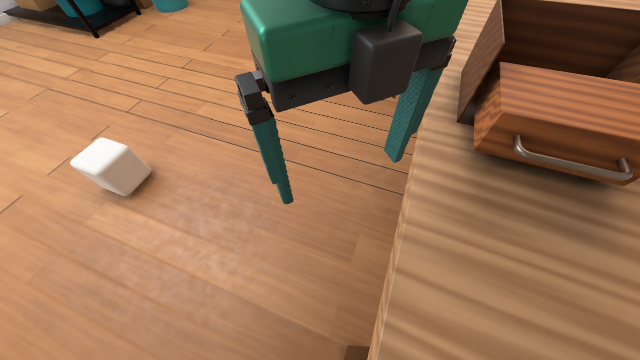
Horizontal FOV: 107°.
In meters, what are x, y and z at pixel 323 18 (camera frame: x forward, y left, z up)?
(0.118, -0.002, 0.080)

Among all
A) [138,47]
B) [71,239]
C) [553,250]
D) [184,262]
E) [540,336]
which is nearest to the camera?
[540,336]

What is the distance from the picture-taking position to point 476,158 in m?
0.360

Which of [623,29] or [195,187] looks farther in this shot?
[195,187]

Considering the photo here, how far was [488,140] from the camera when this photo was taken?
32.3cm

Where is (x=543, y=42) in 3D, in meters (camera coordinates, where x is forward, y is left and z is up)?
(0.403, -0.378, 0.232)

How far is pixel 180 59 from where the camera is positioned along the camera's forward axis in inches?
78.12

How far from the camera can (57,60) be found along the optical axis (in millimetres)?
2021

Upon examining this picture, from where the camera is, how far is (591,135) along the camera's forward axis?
27.2 cm

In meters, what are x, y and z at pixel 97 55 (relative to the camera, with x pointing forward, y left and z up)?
(2.053, 1.913, 1.071)

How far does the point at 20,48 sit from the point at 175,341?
3.086m

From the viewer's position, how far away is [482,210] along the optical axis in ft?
1.021

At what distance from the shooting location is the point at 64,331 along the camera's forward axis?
0.901 metres

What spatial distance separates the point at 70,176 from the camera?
4.324 feet

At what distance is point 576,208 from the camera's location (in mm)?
310

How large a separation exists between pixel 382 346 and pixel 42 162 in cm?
204.0

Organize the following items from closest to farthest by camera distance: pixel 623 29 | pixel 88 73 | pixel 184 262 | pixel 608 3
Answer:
pixel 623 29 → pixel 608 3 → pixel 184 262 → pixel 88 73

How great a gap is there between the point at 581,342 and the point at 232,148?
1447 mm

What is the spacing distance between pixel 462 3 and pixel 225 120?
159.4 cm

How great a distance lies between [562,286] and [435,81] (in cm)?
26.4

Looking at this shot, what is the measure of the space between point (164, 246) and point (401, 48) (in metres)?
1.268

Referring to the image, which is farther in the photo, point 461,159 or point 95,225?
point 95,225

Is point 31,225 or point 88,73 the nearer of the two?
point 31,225
